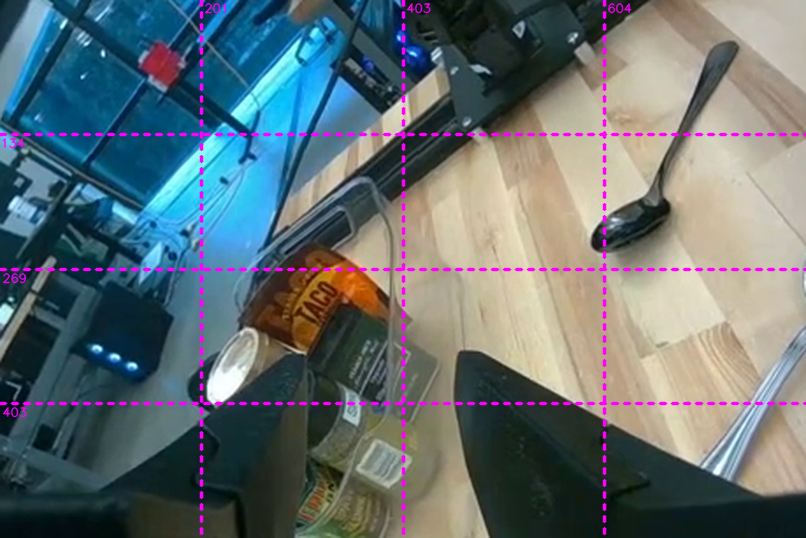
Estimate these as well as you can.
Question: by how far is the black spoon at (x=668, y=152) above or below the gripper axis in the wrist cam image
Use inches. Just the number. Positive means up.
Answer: 0.4

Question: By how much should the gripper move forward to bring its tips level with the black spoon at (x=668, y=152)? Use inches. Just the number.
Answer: 10.4

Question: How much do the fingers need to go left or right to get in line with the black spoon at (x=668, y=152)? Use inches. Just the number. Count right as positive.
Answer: 7.7

